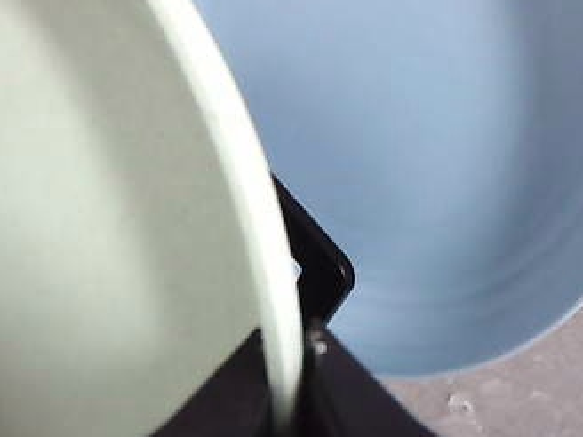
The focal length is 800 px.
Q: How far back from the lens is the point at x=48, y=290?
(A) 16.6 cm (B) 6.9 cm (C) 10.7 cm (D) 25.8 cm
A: (A) 16.6 cm
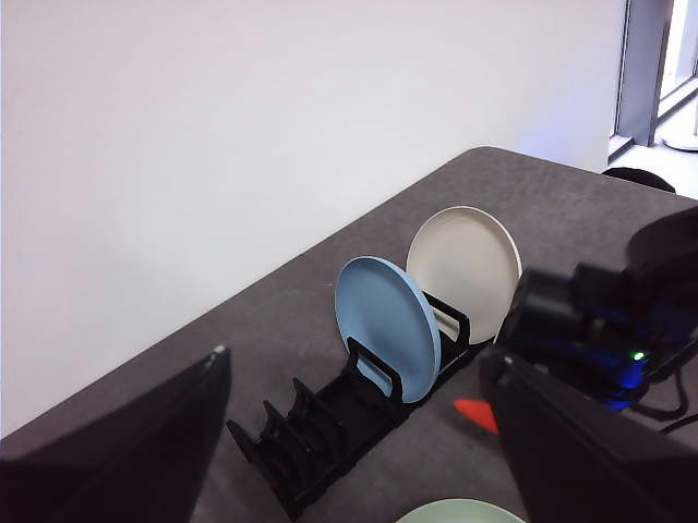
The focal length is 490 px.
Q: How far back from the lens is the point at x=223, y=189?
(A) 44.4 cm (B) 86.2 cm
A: (B) 86.2 cm
